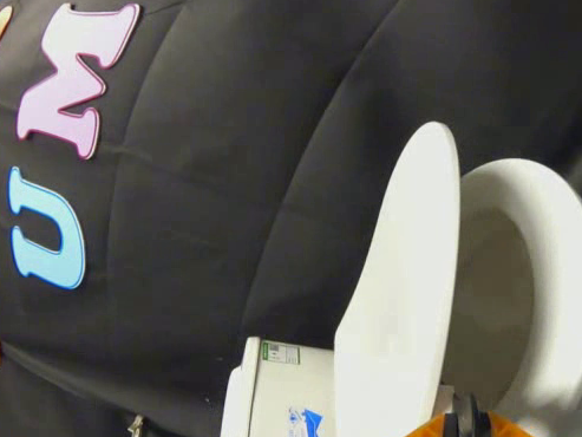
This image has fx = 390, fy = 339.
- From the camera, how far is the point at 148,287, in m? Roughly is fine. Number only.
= 0.91
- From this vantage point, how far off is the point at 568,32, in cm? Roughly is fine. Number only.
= 52
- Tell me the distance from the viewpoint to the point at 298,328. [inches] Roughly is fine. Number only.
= 36
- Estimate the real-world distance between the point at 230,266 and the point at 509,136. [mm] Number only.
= 656
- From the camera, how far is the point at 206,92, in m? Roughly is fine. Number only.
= 0.69
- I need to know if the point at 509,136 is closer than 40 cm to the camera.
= no
